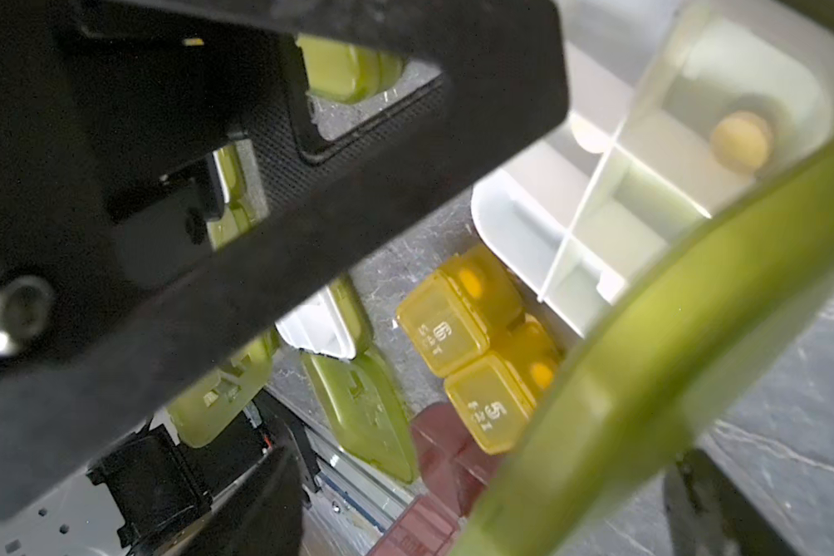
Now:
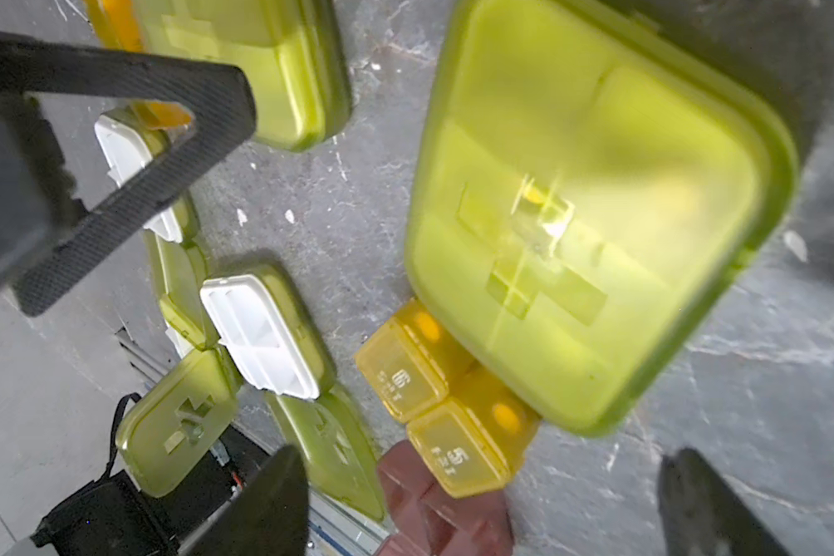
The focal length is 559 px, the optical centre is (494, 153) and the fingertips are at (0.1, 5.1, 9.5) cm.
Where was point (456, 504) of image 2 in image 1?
[490, 461]
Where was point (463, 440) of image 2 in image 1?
[502, 394]
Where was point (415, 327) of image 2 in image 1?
[459, 281]
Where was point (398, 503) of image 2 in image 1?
[430, 463]
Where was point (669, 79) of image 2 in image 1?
[743, 16]
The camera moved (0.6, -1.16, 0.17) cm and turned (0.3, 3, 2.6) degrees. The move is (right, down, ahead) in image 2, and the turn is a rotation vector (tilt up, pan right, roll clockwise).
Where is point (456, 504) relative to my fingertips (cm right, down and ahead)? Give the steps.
Same point in image 1: (490, 461)
Lens distortion: small, but non-square pixels can throw off triangulation
Depth ≈ 22.1 cm
Right of the camera ≈ -1.5 cm
Down from the camera ≈ 12.9 cm
Offset = (right, down, depth) - fingertips = (-1.5, 12.9, 22.1) - (0.1, 5.1, 9.5) = (-1.6, 7.8, 12.6) cm
Between the fingers? no
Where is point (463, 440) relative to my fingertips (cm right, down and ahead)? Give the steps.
Same point in image 1: (502, 394)
Lens distortion: small, but non-square pixels can throw off triangulation
Depth ≈ 17.4 cm
Right of the camera ≈ -1.0 cm
Down from the camera ≈ 8.3 cm
Offset = (right, down, depth) - fingertips = (-1.0, 8.3, 17.4) - (0.1, 5.1, 9.5) = (-1.1, 3.2, 7.9) cm
Between the fingers? no
